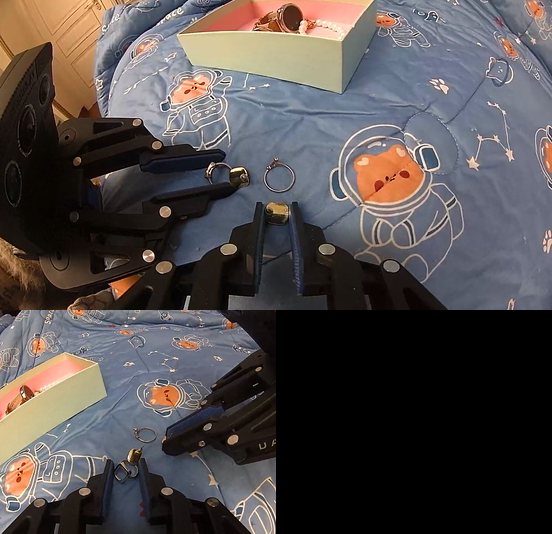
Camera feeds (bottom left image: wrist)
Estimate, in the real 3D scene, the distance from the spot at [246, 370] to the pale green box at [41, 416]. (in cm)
22 cm
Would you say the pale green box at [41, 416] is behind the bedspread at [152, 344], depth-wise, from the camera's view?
no
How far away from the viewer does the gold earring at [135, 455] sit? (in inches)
5 in
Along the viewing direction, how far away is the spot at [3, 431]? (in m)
0.12 m
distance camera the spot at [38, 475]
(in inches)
5 in
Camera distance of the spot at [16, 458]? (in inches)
5 in
